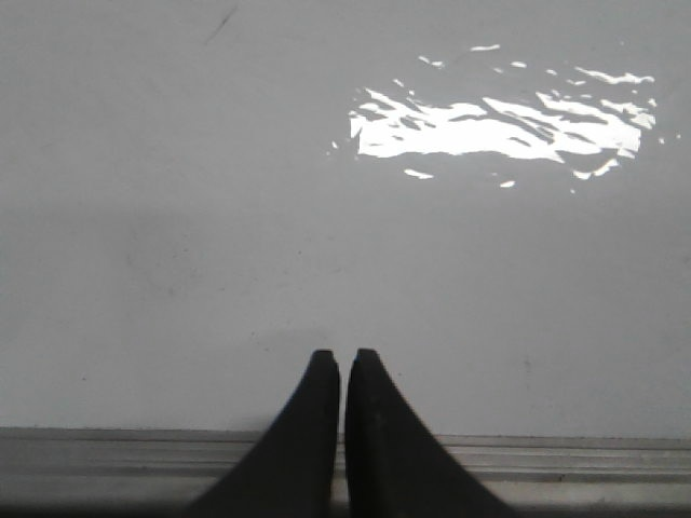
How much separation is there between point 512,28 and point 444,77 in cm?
3.1

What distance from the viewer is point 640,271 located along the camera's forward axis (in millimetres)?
180

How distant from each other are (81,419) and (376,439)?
4.88 inches

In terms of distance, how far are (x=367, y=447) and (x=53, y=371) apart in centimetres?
13.3

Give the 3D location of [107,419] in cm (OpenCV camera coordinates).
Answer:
(-7.4, 5.6, 16.6)

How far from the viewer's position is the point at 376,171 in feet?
0.605

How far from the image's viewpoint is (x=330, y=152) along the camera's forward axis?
0.185 metres

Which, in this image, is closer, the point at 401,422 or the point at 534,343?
the point at 401,422

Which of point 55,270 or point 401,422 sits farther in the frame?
point 55,270

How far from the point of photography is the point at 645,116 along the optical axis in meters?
0.190

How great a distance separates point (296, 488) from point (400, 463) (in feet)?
0.049

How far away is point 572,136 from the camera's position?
188mm

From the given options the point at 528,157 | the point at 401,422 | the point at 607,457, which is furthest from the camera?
the point at 528,157

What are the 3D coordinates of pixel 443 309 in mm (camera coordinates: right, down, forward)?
(32, 24, 176)

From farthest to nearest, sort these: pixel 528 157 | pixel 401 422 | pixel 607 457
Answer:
pixel 528 157
pixel 607 457
pixel 401 422

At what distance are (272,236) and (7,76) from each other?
0.357 ft

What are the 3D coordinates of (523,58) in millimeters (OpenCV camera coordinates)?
(64, -64, 192)

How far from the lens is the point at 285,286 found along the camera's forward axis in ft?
0.580

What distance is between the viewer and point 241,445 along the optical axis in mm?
158

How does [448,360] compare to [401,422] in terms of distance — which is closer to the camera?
[401,422]

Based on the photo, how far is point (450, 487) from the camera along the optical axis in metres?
0.068

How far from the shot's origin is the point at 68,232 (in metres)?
0.178

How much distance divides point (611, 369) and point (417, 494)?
133 mm
